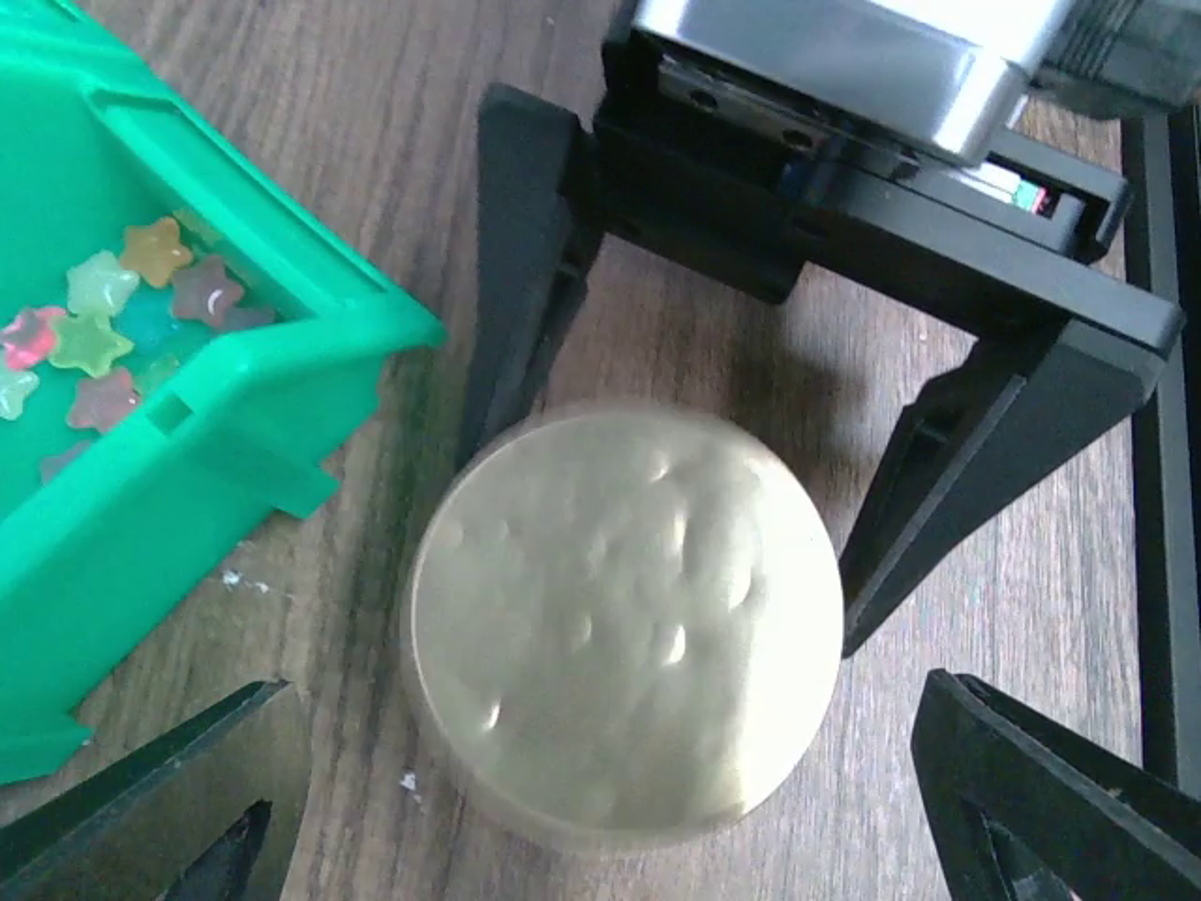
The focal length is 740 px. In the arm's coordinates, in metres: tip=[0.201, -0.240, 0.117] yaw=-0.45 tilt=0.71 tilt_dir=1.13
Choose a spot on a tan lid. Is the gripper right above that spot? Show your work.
Tan lid: pixel (620, 618)
Spot straight below the gripper: (614, 707)
Gap right in the picture ~ 0.001 m
Gap up in the picture ~ 0.016 m
Picture right, in the arm's axes = (cos(yaw), sin(yaw)) = (cos(-0.45), sin(-0.45)) = (0.900, -0.435)
Picture up, in the arm's axes = (-sin(yaw), cos(yaw)) = (0.435, 0.900)
Move = gap right * picture right + gap up * picture up = 0.001 * (0.900, -0.435) + 0.016 * (0.435, 0.900) = (0.008, 0.014) m
New position = tip + move = (0.201, -0.240) + (0.008, 0.014) = (0.209, -0.226) m
Length of the move = sqrt(0.008**2 + 0.014**2) = 0.016 m
Lined up (within 0.02 m)? 0.016 < 0.02, so yes
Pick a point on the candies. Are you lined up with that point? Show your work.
Candies: pixel (115, 320)
Spot straight below the gripper: (614, 707)
Gap right in the picture ~ -0.151 m
Gap up in the picture ~ 0.109 m
Picture right, in the arm's axes = (cos(yaw), sin(yaw)) = (cos(-0.45), sin(-0.45)) = (0.900, -0.435)
Picture up, in the arm's axes = (-sin(yaw), cos(yaw)) = (0.435, 0.900)
Move = gap right * picture right + gap up * picture up = -0.151 * (0.900, -0.435) + 0.109 * (0.435, 0.900) = (-0.088, 0.164) m
New position = tip + move = (0.201, -0.240) + (-0.088, 0.164) = (0.113, -0.076) m
Length of the move = sqrt((-0.088)**2 + 0.164**2) = 0.186 m
Lined up (within 0.02 m)? 0.186 >= 0.02, so no
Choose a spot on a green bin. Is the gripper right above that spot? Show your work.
Green bin: pixel (263, 402)
Spot straight below the gripper: (614, 707)
Gap right in the picture ~ -0.077 m
Gap up in the picture ~ 0.064 m
Picture right, in the arm's axes = (cos(yaw), sin(yaw)) = (cos(-0.45), sin(-0.45)) = (0.900, -0.435)
Picture up, in the arm's axes = (-sin(yaw), cos(yaw)) = (0.435, 0.900)
Move = gap right * picture right + gap up * picture up = -0.077 * (0.900, -0.435) + 0.064 * (0.435, 0.900) = (-0.041, 0.091) m
New position = tip + move = (0.201, -0.240) + (-0.041, 0.091) = (0.160, -0.149) m
Length of the move = sqrt((-0.041)**2 + 0.091**2) = 0.100 m
Lined up (within 0.02 m)? 0.100 >= 0.02, so no
